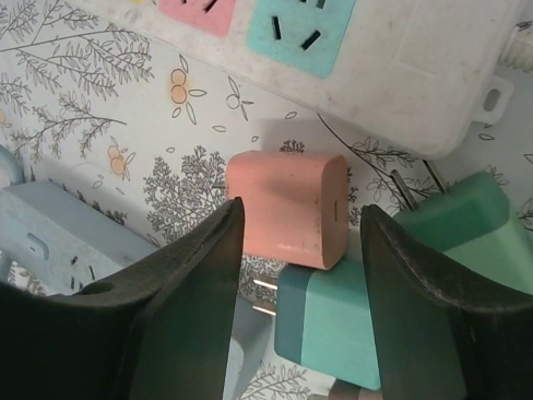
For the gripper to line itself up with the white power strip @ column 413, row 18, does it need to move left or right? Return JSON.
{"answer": "right"}

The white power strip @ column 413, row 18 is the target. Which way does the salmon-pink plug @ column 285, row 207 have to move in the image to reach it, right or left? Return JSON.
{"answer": "right"}

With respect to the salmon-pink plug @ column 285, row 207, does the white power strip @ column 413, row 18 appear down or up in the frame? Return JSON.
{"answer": "up"}

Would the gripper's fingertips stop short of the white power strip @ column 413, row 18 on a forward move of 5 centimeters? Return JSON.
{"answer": false}

